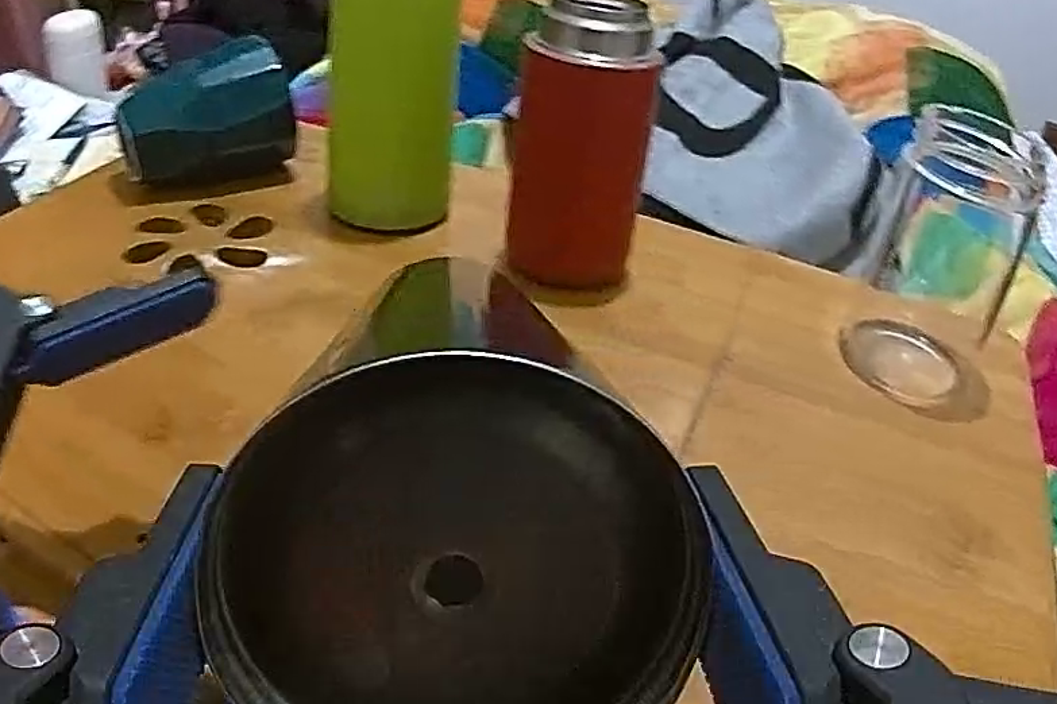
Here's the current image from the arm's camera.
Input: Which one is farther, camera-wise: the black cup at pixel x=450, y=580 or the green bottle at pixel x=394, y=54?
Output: the green bottle
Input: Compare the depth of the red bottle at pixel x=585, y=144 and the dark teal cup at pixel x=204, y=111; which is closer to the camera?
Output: the red bottle
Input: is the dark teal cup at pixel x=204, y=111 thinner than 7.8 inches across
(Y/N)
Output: Y
